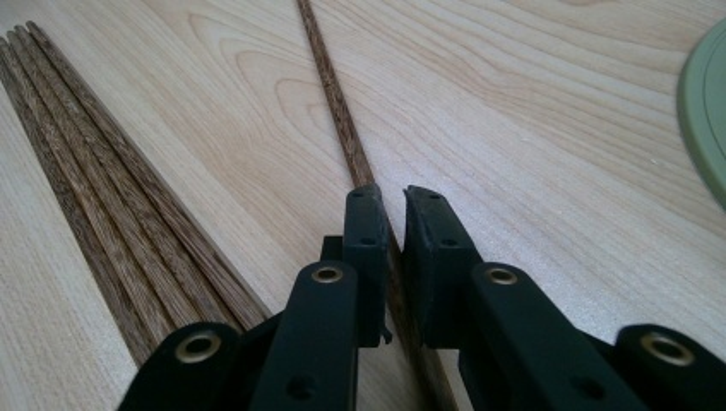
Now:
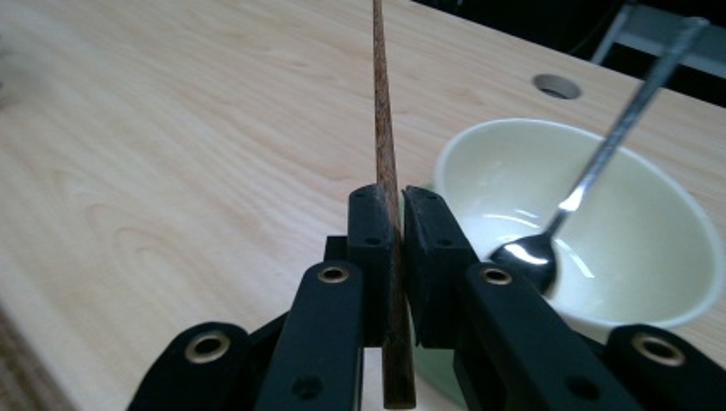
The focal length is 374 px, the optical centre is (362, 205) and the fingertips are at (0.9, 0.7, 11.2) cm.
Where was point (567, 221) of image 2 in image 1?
out of view
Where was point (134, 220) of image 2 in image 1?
[296, 68]
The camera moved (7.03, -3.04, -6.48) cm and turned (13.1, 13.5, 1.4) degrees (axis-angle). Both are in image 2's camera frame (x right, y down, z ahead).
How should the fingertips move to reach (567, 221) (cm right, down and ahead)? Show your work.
Same point in image 1: out of view, so can't triangulate
Depth by eye ≈ 21.8 cm
Right of the camera ≈ 12.1 cm
Down from the camera ≈ 1.0 cm
Offset = (right, down, depth) - fingertips = (12.1, 1.0, 21.8) - (0.9, 0.7, 11.2) = (11.2, 0.3, 10.6) cm
Would the fingertips close on that exact spot? no
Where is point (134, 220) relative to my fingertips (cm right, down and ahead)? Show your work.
Same point in image 1: (296, 68)
Lens distortion: small
Without the rotation = (296, 68) rotated by (-13.1, -13.5, -1.4) degrees = (203, 156)
Shift in x = 203 - 134 = 69 px
Pixels from centre = 203 - 362 = -159 px
Depth = (focal length × move right - pixels from centre × move ahead) / shift = (374 × 7.03 - (-159) × (-6.48)) / 69 = (2629.22 - 1030.32) / 69 = 1598.9 / 69 = 23.2 cm
Right of the camera ≈ -14.3 cm
Down from the camera ≈ 0.9 cm
Offset = (right, down, depth) - fingertips = (-14.3, 0.9, 23.2) - (0.9, 0.7, 11.2) = (-15.2, 0.2, 12.0) cm
Would the fingertips close on that exact spot? no
